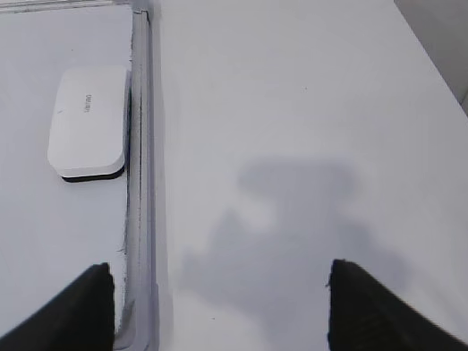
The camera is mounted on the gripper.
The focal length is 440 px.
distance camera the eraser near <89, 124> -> 14.8 in
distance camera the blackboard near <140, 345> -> 11.4 in
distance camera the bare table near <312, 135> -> 16.6 in
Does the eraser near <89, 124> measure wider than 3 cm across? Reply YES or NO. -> YES
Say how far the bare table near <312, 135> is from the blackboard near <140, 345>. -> 9.8 in
